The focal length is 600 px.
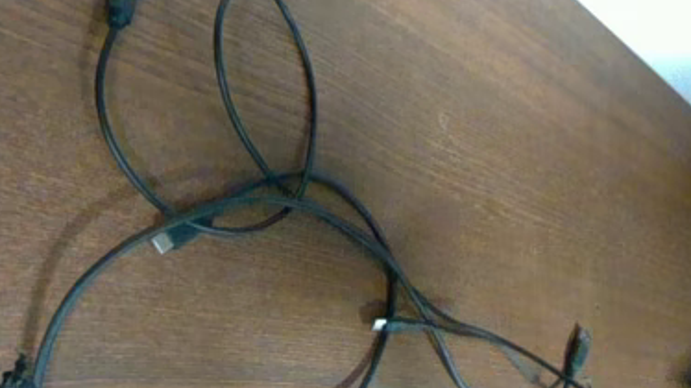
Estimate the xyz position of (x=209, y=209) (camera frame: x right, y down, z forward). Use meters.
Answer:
(-0.064, 0.007, 0.281)

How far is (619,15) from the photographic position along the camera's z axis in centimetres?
62.3

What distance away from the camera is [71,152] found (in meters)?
0.245

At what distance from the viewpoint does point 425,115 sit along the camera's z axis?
40.7 centimetres

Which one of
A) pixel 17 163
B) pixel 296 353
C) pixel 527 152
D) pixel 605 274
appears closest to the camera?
pixel 17 163

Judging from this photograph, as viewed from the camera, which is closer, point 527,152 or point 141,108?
point 141,108

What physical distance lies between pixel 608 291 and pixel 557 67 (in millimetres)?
211

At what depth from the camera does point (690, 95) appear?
2.521ft

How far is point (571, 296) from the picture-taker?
1.654 feet

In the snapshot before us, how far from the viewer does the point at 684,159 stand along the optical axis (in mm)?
746

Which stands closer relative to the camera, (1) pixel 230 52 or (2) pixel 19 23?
(2) pixel 19 23

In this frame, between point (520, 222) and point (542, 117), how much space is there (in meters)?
0.107

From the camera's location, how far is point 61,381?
229 mm

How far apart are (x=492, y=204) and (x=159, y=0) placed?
10.70 inches

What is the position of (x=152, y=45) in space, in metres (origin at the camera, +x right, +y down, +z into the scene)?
(-0.089, -0.069, 0.277)

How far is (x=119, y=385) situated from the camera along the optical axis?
24.3 cm

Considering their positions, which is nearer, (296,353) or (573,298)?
(296,353)

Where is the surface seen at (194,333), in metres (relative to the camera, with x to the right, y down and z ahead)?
(-0.068, 0.063, 0.269)

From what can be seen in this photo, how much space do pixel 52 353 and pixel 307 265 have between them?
0.132 meters

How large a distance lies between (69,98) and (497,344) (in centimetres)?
31.8

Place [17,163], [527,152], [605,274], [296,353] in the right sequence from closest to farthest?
[17,163], [296,353], [527,152], [605,274]

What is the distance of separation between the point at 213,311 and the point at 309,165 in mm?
96

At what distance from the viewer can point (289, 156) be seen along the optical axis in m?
0.322
